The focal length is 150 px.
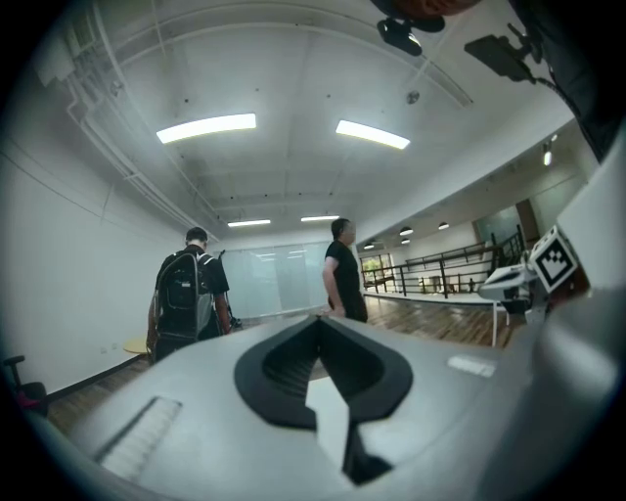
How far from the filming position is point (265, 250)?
4.763 meters

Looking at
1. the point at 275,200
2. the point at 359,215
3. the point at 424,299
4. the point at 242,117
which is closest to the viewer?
the point at 242,117

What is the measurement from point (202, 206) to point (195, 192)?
0.501 m

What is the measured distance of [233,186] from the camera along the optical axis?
330.2cm

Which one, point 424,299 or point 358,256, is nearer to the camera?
point 424,299

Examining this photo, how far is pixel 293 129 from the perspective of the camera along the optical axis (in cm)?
217.0

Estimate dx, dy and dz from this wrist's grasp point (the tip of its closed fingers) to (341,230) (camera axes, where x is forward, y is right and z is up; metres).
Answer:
(1.336, 0.244, 0.226)

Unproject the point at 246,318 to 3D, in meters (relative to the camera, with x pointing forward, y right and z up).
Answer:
(4.071, -2.130, -2.178)

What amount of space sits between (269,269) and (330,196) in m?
3.078

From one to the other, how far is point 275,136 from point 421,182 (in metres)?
3.138

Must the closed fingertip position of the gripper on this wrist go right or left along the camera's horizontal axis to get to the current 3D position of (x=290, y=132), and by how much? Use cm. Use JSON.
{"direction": "left", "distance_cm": 47.2}

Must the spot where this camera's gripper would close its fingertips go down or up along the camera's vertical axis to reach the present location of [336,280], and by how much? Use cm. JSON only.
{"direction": "down", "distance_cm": 22.2}

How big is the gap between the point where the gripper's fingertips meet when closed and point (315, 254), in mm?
5085

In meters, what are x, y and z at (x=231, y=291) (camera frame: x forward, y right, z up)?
(4.166, -2.648, -1.352)

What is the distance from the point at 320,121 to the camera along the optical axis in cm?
208.3

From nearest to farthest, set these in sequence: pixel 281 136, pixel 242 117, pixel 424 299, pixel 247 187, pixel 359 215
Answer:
pixel 242 117 < pixel 281 136 < pixel 424 299 < pixel 247 187 < pixel 359 215

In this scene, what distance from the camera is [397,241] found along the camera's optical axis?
215.67 inches

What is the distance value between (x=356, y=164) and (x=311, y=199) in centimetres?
173.4

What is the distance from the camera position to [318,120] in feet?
6.749

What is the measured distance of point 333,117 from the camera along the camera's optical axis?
2020mm

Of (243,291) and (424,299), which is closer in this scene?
(424,299)

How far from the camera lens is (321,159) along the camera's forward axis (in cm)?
298.1

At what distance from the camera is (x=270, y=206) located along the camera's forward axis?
14.825ft

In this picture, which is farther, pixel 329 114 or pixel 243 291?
pixel 243 291

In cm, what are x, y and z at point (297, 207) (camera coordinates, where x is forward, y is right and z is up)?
(492.8, -62.8, 136.1)

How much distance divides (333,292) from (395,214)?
3.419 meters

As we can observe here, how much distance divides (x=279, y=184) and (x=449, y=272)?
4837mm
